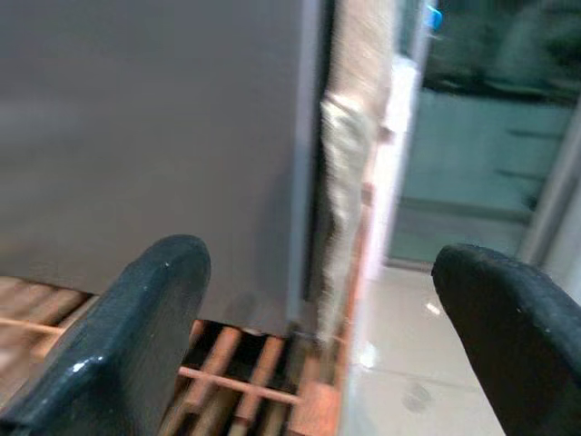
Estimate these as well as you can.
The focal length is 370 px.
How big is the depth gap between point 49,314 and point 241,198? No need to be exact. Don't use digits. Ninety-eight millimetres.
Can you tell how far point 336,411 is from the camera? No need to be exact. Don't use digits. Three hundred nineteen millimetres.
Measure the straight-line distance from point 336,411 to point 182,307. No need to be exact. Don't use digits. Two hundred eighty-six millimetres.
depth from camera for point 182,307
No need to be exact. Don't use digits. Eighty-one millimetres.
